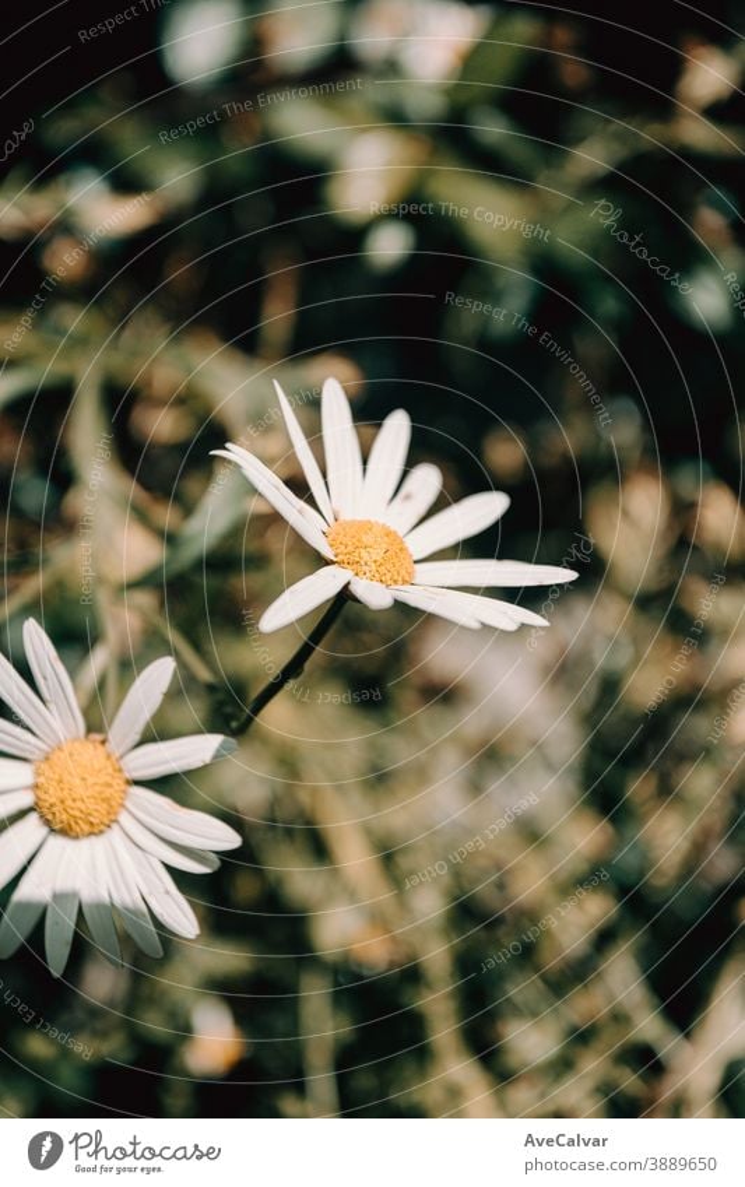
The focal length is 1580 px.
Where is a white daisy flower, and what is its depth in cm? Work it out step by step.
Location: (385, 527)
Edges: (228, 443), (547, 625)
Size in pixels = √((547 - 228)² + (625 - 443)²) = 367 px
Real size ≈ 4.4 cm
Distance = focal length · real size / size in pixels = 1580 · 4.4 / 367 = 18.9 cm
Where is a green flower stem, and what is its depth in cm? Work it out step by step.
Location: (290, 667)
Edges: (234, 737), (345, 592)
Size in pixels = √((345 - 234)² + (737 - 592)²) = 183 px
Real size ≈ 2.1 cm
Distance = focal length · real size / size in pixels = 1580 · 2.1 / 183 = 18.1 cm
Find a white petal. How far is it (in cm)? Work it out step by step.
Location: (489, 573)
Edges: (415, 572), (577, 575)
Size in pixels = √((577 - 415)² + (575 - 572)²) = 162 px
Real size ≈ 1.9 cm
Distance = focal length · real size / size in pixels = 1580 · 1.9 / 162 = 18.5 cm
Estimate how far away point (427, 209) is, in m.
0.225
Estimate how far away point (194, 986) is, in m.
0.230
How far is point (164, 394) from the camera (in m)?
0.234
